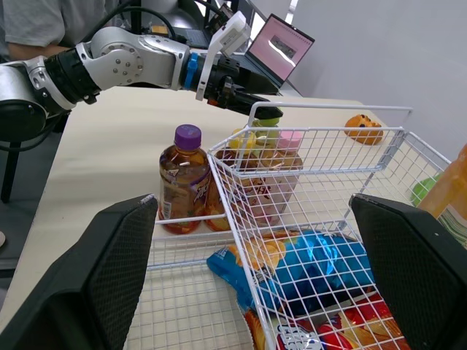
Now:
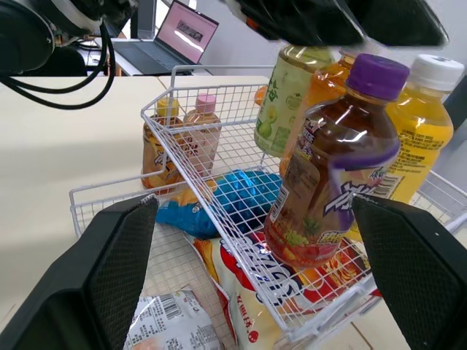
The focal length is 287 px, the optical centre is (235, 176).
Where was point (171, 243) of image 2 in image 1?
[221, 302]
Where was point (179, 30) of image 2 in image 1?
[272, 44]
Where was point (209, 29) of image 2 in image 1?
[303, 46]
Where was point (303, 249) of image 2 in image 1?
out of view
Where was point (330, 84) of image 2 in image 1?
out of view
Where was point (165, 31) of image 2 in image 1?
[258, 45]
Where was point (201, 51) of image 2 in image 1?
[292, 65]
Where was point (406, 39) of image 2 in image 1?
out of view
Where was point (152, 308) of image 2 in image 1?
out of view
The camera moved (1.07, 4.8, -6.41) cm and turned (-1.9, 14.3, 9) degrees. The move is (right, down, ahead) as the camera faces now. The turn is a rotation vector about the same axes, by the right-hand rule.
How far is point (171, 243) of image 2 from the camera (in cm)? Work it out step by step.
Match in image 1: (221, 302)
Lens distortion: small
With the camera's turn undone = (221, 302) rotated by (1.9, -14.3, -9) degrees = (168, 301)
Shift in y = 301 - 243 = 58 px
Pixels from centre = 301 - 176 = 125 px
Depth = (focal length * move down - pixels from centre * move ahead) / shift = (287 * 4.8 - 125 * (-6.41)) / 58 = (1377.6 - (-801.25)) / 58 = 2178.85 / 58 = 37.6 cm
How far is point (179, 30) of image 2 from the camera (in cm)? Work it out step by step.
Match in image 1: (272, 44)
Lens distortion: small
With the camera's turn undone = (272, 44) rotated by (1.9, -14.3, -9) degrees = (178, 33)
Shift in y = 33 - 30 = 3 px, too small to triangulate
Depth by eye: about 115.0 cm
